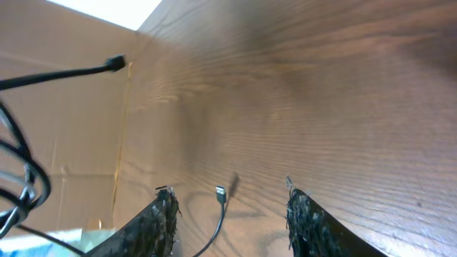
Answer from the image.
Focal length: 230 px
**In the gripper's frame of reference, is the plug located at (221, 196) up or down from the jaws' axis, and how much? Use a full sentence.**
The TCP, moving up or down in the end effector's frame to center on the plug located at (221, 196), needs to go 0.181 m down.

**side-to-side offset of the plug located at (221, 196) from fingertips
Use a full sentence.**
The side-to-side move that centers the gripper on the plug located at (221, 196) is 0.009 m to the left.

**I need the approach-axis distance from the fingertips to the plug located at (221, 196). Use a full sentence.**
The forward distance from the fingertips along the gripper's axis to the plug located at (221, 196) is 0.216 m.

